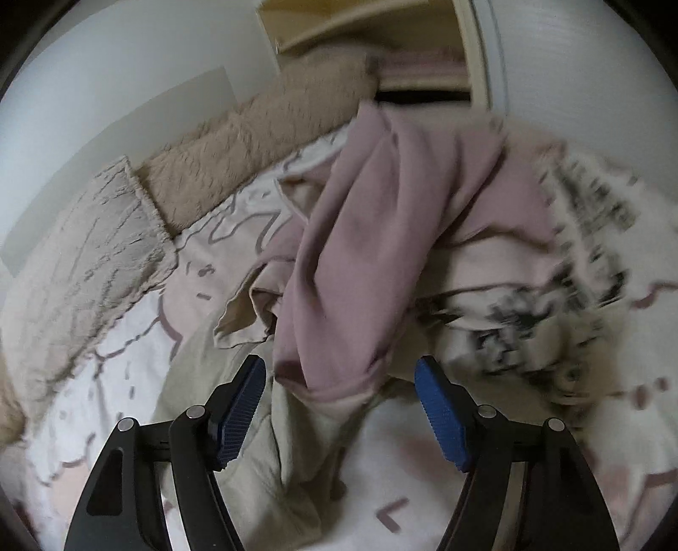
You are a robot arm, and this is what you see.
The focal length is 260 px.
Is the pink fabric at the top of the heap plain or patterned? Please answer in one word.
Plain
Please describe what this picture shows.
The picture shows a black two-fingered gripper with blue pads in front of a heap of pink, beige, greenish-grey and black-and-white fabrics on a patterned bed-like surface, with pillows behind it.
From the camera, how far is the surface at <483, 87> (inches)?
16.1
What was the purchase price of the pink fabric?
The price of the pink fabric cannot be determined from the photo.
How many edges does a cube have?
A cube has twelve edges.
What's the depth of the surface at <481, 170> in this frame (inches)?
5.6
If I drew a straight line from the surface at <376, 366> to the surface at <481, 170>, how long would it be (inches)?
5.5
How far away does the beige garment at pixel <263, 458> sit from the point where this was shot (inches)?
4.6
